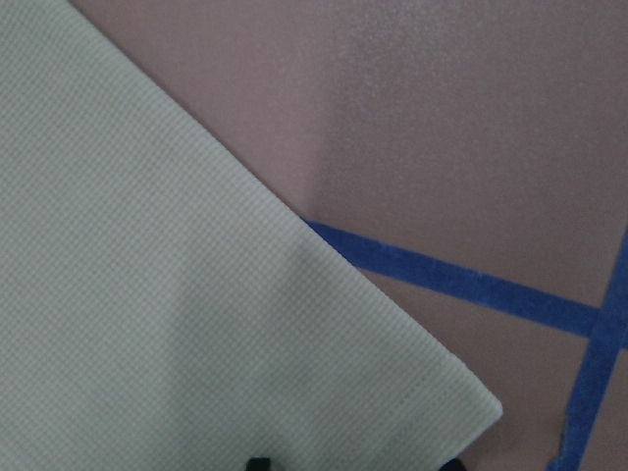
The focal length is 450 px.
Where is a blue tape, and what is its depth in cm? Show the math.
Location: (481, 288)
Endpoints: (327, 241), (594, 323)
Size in the image = sqrt((594 - 327)**2 + (323 - 241)**2) = 279 px
Actual size ~ 8.8 cm
Distance from the camera = focal length * actual size / size in the image = 450 * 8.8 / 279 = 14.2 cm
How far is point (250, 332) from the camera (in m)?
0.145
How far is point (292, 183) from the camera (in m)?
0.146
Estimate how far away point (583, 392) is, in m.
0.143
